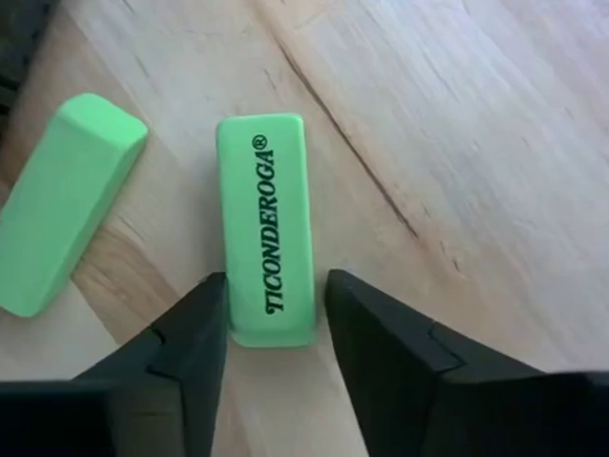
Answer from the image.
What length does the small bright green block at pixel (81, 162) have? approx. 2.3 inches
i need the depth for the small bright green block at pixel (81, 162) approx. 4.1 inches
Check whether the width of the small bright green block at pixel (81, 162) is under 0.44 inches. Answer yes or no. no
